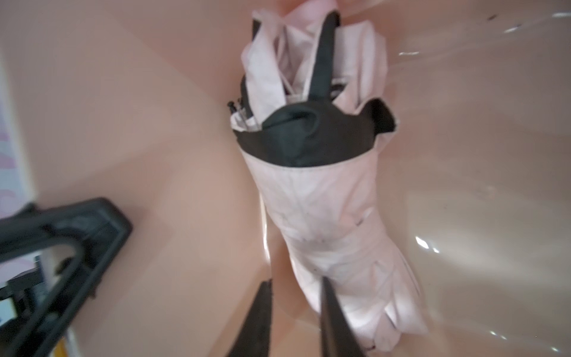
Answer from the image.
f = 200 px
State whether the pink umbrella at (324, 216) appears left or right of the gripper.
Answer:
Right.
